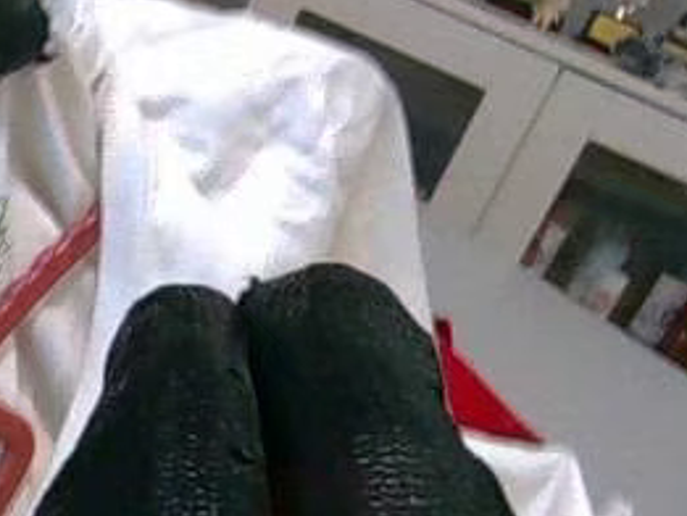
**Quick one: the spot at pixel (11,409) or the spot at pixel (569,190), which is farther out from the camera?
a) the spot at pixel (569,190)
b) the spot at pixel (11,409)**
a)

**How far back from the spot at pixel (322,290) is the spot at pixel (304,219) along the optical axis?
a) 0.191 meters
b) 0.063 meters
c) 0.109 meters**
a)

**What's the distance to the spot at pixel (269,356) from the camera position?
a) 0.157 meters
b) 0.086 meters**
b)

